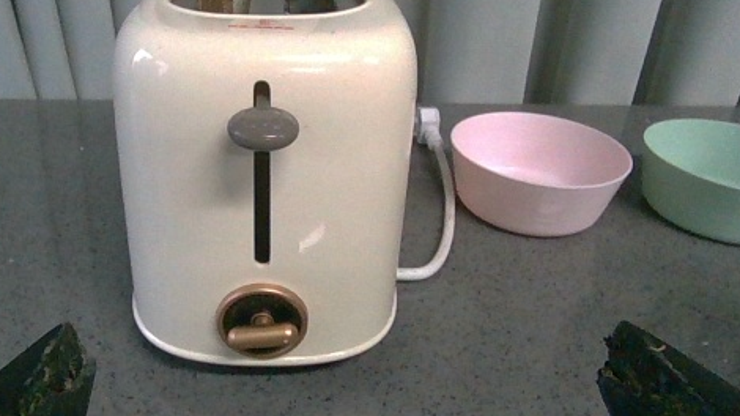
side shift to align with the pink bowl at pixel (559, 167): right by 201 mm
the green bowl at pixel (739, 205) forward offset from fingertips along the tool axis: 252 mm
measured fingertip distance to the toaster: 118 mm
